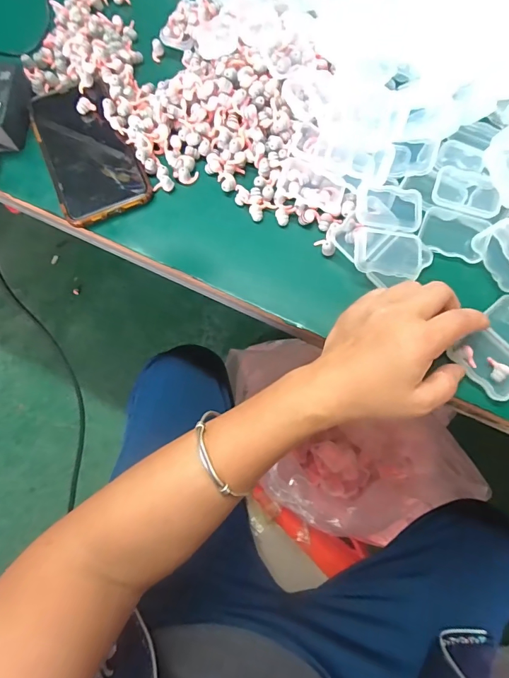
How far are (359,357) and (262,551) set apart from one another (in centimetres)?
32.1

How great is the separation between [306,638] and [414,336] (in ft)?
1.082

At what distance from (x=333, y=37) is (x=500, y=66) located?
15.1 centimetres

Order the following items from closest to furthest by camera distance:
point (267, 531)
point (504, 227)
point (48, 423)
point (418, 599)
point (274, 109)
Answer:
1. point (504, 227)
2. point (274, 109)
3. point (418, 599)
4. point (267, 531)
5. point (48, 423)

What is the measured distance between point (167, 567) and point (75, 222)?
284 millimetres

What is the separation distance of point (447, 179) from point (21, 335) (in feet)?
3.461

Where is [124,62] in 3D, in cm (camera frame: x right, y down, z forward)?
(-12.9, -27.3, 39.3)

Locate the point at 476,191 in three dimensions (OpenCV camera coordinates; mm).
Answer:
(194, -128, 347)

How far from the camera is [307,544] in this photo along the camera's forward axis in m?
0.501

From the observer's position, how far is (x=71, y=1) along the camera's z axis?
1.391 ft

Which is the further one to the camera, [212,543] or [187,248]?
[212,543]

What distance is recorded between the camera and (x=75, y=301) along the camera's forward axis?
1087 millimetres

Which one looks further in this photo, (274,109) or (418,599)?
(418,599)

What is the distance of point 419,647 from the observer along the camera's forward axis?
375 mm

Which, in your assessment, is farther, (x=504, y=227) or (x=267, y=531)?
(x=267, y=531)

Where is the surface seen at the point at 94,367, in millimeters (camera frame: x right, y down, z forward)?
(-440, 79, 1095)

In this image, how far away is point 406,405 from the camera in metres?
0.265

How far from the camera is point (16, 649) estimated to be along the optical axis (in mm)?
195

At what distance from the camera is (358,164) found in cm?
34.5

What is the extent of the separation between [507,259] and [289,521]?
387 mm

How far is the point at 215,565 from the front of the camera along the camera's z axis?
1.332 ft

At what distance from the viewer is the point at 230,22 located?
375 millimetres

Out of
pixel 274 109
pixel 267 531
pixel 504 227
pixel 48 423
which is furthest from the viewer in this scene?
pixel 48 423
